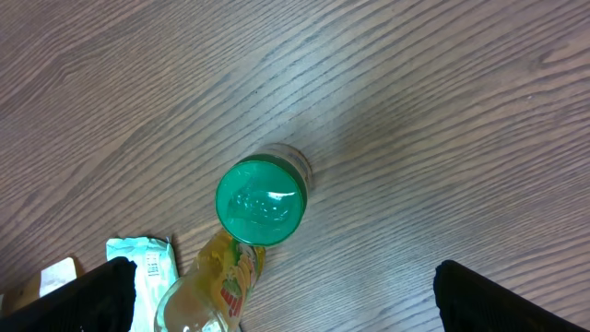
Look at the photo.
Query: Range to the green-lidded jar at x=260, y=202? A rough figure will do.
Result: 21 cm
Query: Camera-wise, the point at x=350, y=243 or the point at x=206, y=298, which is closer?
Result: the point at x=206, y=298
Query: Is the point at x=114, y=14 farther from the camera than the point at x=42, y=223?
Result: no
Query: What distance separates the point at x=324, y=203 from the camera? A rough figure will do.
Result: 29 cm
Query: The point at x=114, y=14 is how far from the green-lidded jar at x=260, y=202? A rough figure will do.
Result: 23 cm
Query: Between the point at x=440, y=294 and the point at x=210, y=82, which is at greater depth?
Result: the point at x=210, y=82
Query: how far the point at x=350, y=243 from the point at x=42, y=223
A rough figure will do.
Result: 35 cm
